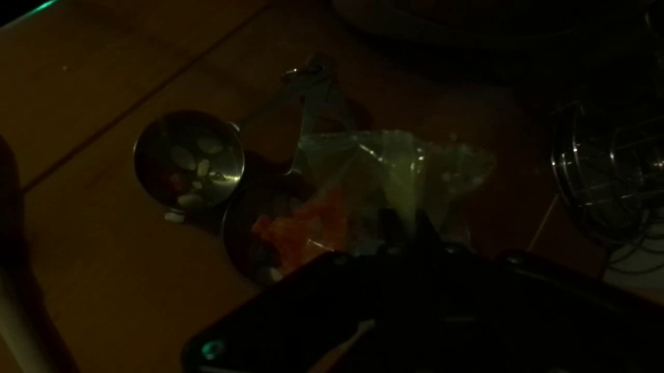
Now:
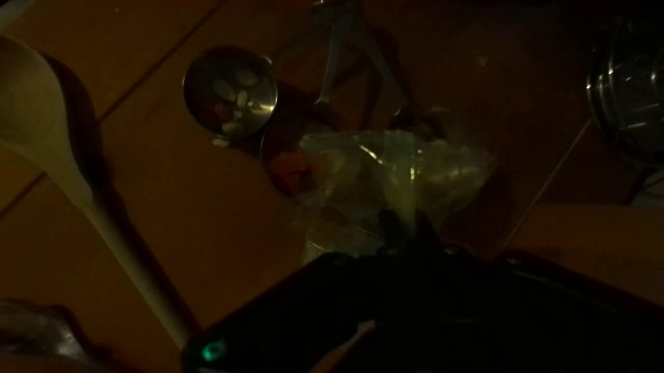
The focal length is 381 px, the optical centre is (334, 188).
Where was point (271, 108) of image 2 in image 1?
[236, 178]
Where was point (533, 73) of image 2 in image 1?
[500, 149]
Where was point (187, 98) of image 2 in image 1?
[138, 166]
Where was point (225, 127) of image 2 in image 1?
[181, 199]
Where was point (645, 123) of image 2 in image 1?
[607, 200]
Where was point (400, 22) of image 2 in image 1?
[372, 96]
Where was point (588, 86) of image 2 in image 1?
[553, 163]
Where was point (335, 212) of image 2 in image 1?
hidden
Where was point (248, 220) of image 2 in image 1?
[202, 311]
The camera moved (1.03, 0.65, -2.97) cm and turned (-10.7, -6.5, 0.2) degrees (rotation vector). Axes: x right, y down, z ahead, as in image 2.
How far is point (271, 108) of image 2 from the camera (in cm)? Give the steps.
In image 1: (236, 178)
Lens distortion: small
With the camera's turn undone = (236, 178) rotated by (10.7, 6.5, -0.2) degrees = (279, 107)
Shift in x = 279 - 271 = 8 px, too small to triangulate
Estimated depth ≈ 26.5 cm
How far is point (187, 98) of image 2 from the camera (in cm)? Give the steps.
In image 1: (138, 166)
Lens distortion: small
With the camera's turn undone = (138, 166) rotated by (10.7, 6.5, -0.2) degrees = (185, 96)
Shift in x = 185 - 187 = -2 px, too small to triangulate
Estimated depth ≈ 24.9 cm
